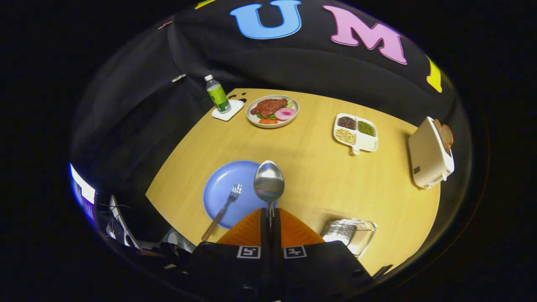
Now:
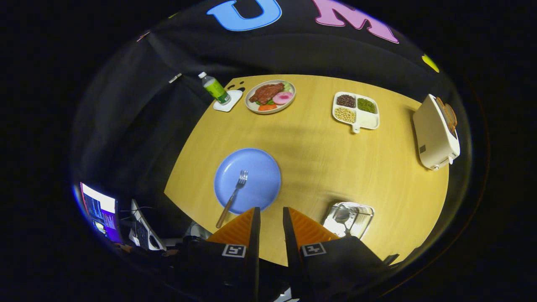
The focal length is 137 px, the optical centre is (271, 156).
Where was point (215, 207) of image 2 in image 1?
[202, 219]
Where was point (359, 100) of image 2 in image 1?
[359, 122]
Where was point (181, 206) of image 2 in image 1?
[163, 213]
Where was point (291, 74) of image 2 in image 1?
[295, 92]
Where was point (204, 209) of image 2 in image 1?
[188, 219]
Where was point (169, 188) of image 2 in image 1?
[151, 191]
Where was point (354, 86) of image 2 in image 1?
[355, 109]
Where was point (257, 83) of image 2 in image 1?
[260, 96]
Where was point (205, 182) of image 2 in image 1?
[193, 191]
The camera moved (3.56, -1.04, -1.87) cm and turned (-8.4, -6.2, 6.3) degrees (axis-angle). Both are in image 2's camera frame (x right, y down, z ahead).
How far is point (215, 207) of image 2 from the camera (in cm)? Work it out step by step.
In image 1: (202, 219)
Lens distortion: too large to triangulate
Depth ≈ 38.4 cm
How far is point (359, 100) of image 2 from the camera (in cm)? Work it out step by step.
In image 1: (359, 122)
Lens distortion: too large to triangulate
Depth ≈ 37.3 cm
